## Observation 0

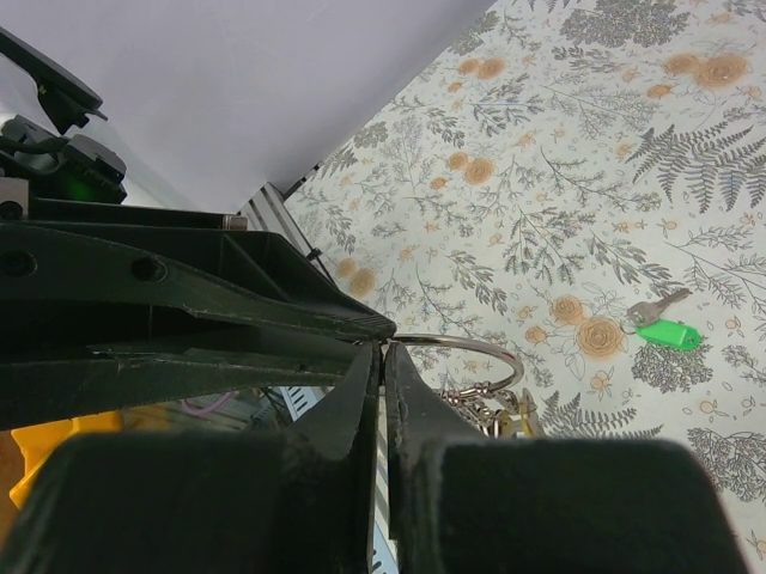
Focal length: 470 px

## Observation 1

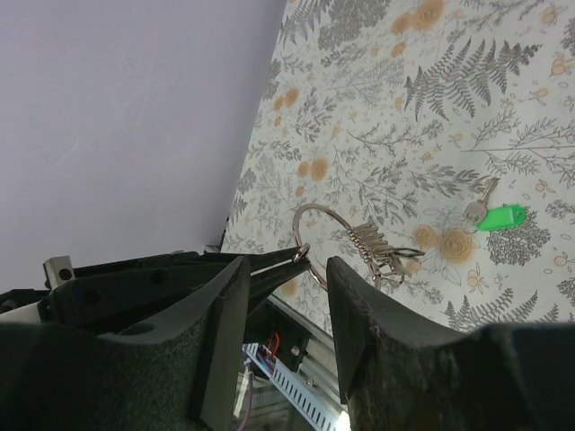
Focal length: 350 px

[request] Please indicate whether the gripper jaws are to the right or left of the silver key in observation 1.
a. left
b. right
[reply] a.
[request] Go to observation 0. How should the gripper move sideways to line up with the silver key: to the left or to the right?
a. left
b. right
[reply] b.
